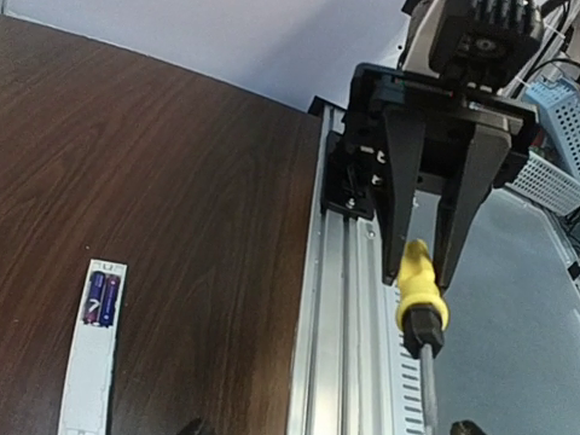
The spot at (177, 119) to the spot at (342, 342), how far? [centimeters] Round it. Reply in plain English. Roughly 36 cm.
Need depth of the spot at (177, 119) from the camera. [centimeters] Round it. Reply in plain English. The spot at (177, 119) sits about 52 cm away.
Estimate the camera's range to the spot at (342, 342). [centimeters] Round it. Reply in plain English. Depth: 34 cm.
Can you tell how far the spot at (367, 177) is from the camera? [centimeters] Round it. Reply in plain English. I'd say 52 cm.
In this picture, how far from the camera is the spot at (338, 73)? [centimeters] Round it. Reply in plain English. Approximately 68 cm.
